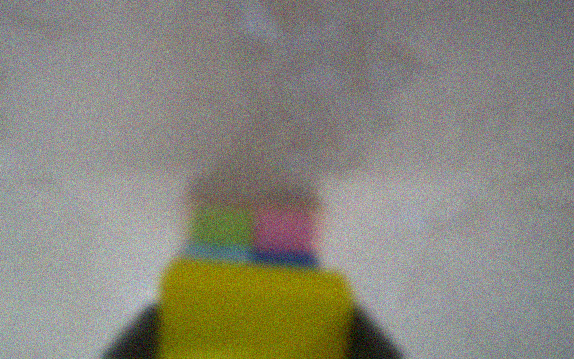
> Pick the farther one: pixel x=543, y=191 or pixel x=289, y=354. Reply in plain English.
Out of pixel x=543, y=191 and pixel x=289, y=354, the one further from the camera is pixel x=543, y=191.
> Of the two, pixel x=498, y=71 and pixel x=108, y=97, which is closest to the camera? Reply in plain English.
Looking at pixel x=498, y=71 and pixel x=108, y=97, what sits nearer the lens is pixel x=108, y=97.
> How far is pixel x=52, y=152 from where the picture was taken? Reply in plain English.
The depth of pixel x=52, y=152 is 14.0 cm.
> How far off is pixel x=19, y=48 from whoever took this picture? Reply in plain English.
The depth of pixel x=19, y=48 is 13.0 cm.
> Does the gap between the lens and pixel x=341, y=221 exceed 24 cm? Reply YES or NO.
NO
